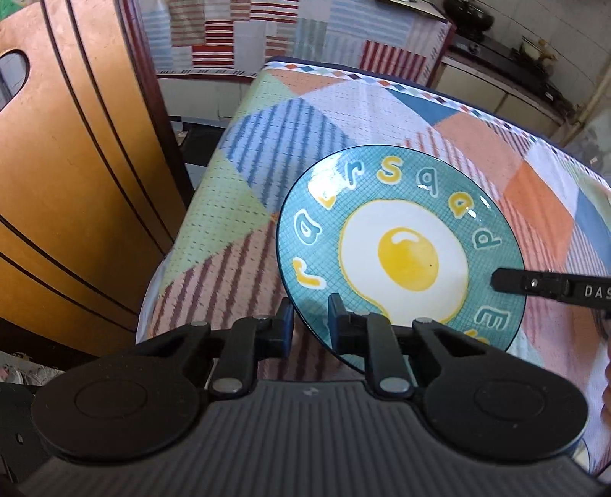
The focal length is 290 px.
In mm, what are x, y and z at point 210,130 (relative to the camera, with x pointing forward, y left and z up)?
(1335, 506, 540)

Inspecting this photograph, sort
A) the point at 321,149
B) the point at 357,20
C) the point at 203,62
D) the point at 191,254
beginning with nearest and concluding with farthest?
the point at 191,254, the point at 321,149, the point at 357,20, the point at 203,62

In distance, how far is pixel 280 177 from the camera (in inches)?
9.57

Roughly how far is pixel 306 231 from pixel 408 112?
0.24 meters

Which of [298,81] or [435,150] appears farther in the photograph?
[298,81]

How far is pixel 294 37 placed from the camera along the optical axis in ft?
2.92

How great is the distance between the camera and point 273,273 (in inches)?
7.80

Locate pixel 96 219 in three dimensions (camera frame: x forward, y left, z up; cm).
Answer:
(28.7, 26.9, 2.1)

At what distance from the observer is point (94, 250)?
0.956ft

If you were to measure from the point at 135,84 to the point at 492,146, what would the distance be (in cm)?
48.1

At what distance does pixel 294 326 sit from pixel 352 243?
0.07 metres

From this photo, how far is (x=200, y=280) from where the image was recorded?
18.9cm

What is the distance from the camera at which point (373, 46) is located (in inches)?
34.78

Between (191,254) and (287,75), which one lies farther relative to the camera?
(287,75)

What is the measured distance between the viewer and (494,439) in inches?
1.43

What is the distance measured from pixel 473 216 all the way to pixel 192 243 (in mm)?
224

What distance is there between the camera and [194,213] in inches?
8.53

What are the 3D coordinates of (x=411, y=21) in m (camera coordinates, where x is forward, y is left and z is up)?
(0.761, -0.370, 0.770)

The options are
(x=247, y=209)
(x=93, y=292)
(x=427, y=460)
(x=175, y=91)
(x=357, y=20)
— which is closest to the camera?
(x=427, y=460)

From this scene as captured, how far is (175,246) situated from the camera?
8.04 inches

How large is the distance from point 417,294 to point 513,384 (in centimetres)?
14.1

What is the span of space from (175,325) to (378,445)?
164mm
